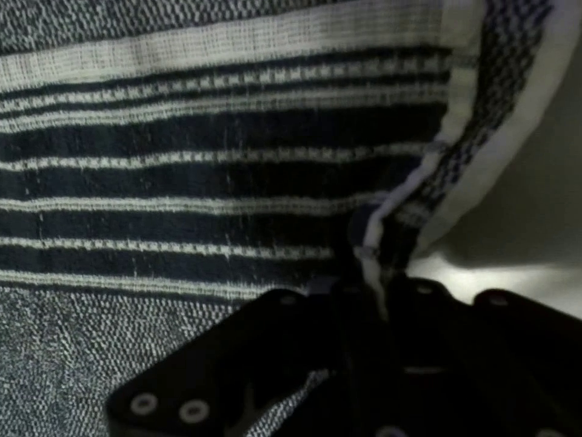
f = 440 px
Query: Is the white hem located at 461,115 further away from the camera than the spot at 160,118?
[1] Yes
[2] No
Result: 2
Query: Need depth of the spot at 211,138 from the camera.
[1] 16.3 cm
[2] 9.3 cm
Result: 1
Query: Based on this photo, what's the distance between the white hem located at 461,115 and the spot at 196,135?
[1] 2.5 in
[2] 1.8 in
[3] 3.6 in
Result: 3
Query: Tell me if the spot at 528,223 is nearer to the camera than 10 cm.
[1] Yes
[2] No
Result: 2
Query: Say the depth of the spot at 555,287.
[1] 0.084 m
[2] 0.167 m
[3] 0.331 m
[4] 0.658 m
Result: 2
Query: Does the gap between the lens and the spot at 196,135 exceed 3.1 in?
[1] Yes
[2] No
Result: 1
